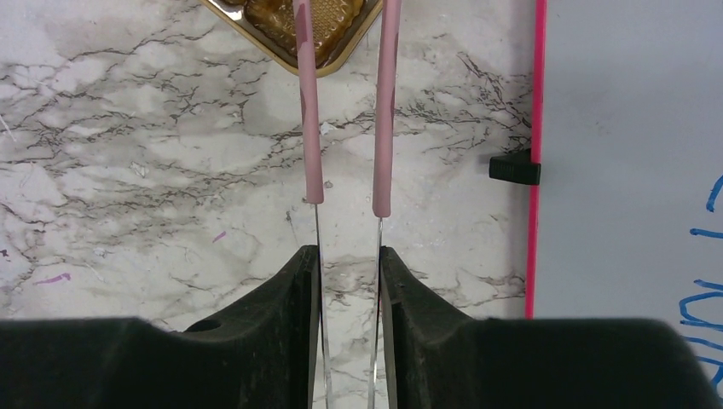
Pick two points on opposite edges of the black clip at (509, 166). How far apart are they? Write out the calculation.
Physical size: about 3.0 cm
Edge pixels: (489, 166), (540, 166)
Size in pixels = 540 - 489 = 51 px
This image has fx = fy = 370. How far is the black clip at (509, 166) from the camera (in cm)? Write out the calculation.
Distance = focal length * physical size / size in pixels = 370 * 3.0 / 51 = 21.8 cm
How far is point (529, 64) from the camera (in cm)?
23.0
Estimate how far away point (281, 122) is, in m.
0.23
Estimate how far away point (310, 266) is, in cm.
11.7
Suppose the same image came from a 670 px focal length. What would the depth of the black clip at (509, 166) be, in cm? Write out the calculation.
Distance = focal length * physical size / size in pixels = 670 * 3.0 / 51 = 39.4 cm
